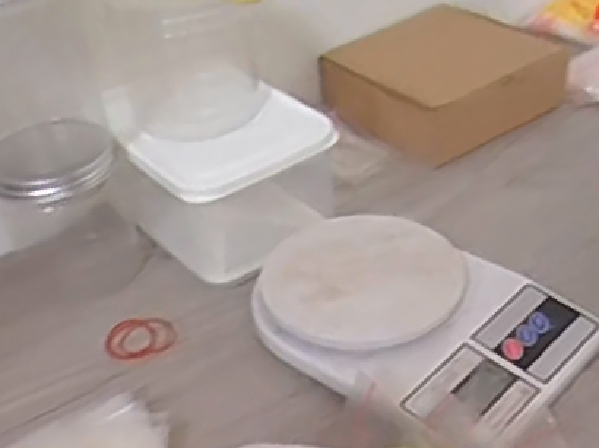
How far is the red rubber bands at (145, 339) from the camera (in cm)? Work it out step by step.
Endpoints: (103, 348), (176, 329)
Real span: about 5.2 cm
Span in pixels = sqrt((176 - 103)^2 + (348 - 329)^2) = 75 px
Focal length: about 860 px
Distance = focal length * real span / span in pixels = 860 * 5.2 / 75 = 59.6 cm
